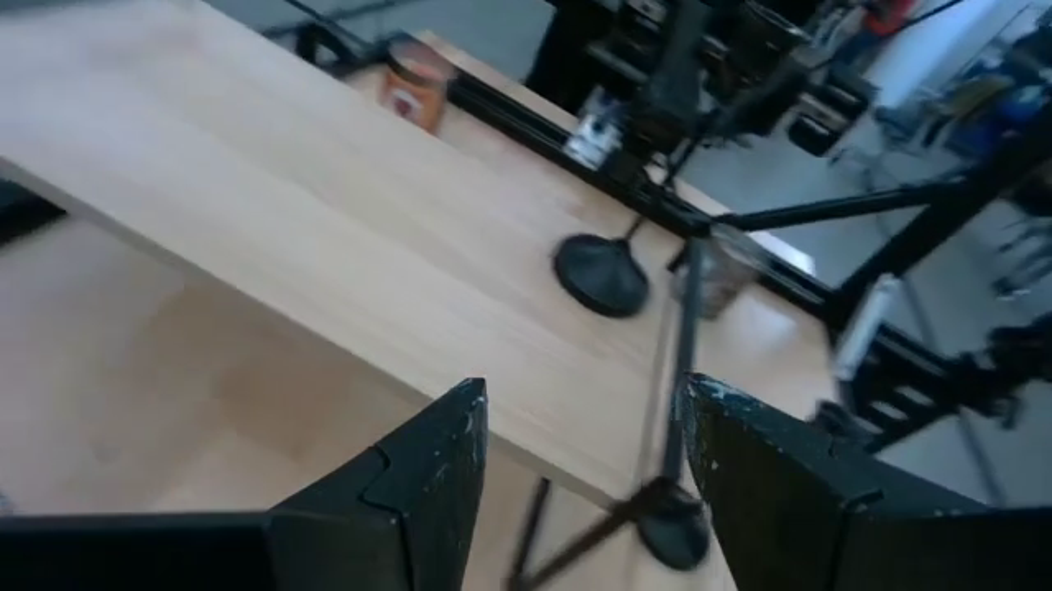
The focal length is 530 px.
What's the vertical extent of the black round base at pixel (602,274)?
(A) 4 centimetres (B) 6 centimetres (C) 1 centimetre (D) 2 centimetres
D
